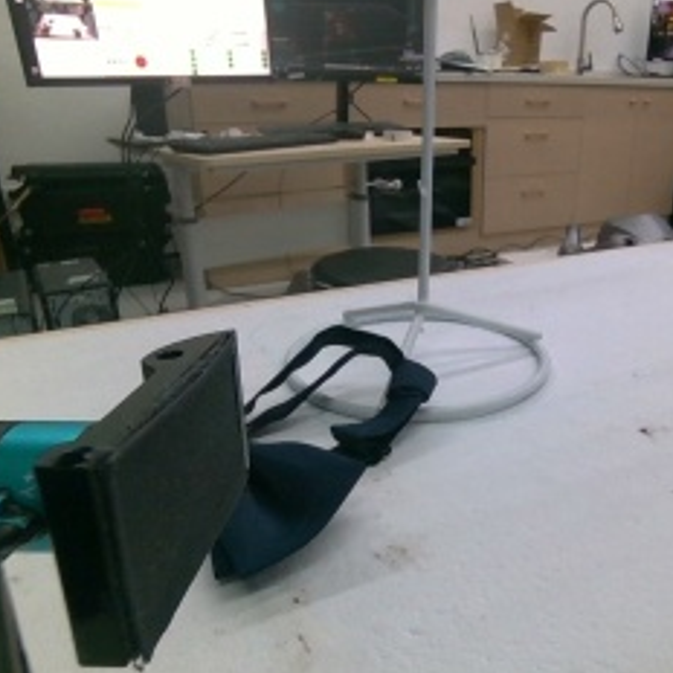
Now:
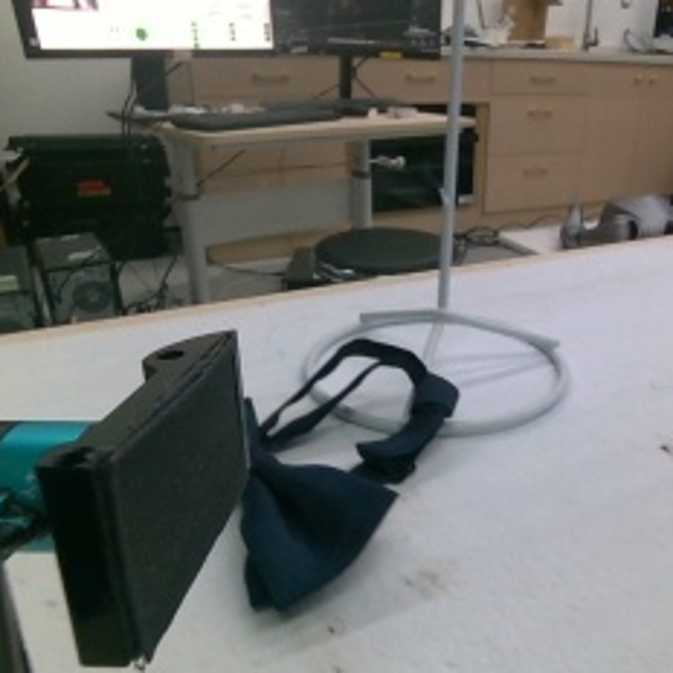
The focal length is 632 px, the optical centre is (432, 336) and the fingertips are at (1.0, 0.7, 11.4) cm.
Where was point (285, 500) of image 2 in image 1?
[255, 476]
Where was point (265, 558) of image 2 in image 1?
[232, 532]
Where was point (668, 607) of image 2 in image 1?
[640, 576]
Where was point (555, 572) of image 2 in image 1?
[526, 545]
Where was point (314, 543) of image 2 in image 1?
[281, 517]
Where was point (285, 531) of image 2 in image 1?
[253, 505]
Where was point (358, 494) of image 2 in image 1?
[326, 469]
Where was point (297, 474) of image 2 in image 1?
[266, 450]
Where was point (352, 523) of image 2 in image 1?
[320, 497]
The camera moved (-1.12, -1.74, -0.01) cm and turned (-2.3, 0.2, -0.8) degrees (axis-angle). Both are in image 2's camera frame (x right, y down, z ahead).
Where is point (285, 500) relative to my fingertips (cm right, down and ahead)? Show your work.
Match in image 1: (255, 476)
Lens distortion: small
With the camera's turn undone = (255, 476) rotated by (2.3, -0.2, 0.8) degrees = (252, 447)
Disparity in y = 447 − 500 = -53 px
Pixels from centre = 447 − 336 = 111 px
Depth = (focal length × move down − pixels from centre × move ahead) / disparity = (632 × (-1.74) − 111 × (-0.01)) / (-53) = (-1099.68 − (-1.11)) / (-53) = -1098.57 / (-53) = 20.7 cm
Right of the camera = (x − centre x) × depth / focal length = (285 − 432) × 20.7 / 632 = -4.8 cm
Down from the camera = (y − centre y) × depth / focal length = (500 − 336) × 20.7 / 632 = 5.4 cm
Offset = (right, down, depth) − fingertips = (-4.8, 5.4, 20.7) − (1.0, 0.7, 11.4) = (-5.8, 4.7, 9.3) cm
Between the fingers? no
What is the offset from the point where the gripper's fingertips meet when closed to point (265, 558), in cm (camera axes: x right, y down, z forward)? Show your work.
Match in image 1: (232, 532)
Lens distortion: small
With the camera's turn undone = (232, 532) rotated by (2.3, -0.2, 0.8) degrees = (229, 502)
Disparity in y = 502 − 558 = -56 px
Pixels from centre = 502 − 336 = 166 px
Depth = (focal length × move down − pixels from centre × move ahead) / disparity = (632 × (-1.74) − 166 × (-0.01)) / (-56) = (-1099.68 − (-1.66)) / (-56) = -1098.02 / (-56) = 19.6 cm
Right of the camera = (x − centre x) × depth / focal length = (265 − 432) × 19.6 / 632 = -5.2 cm
Down from the camera = (y − centre y) × depth / focal length = (558 − 336) × 19.6 / 632 = 6.9 cm
Offset = (right, down, depth) − fingertips = (-5.2, 6.9, 19.6) − (1.0, 0.7, 11.4) = (-6.2, 6.2, 8.2) cm
Between the fingers? no
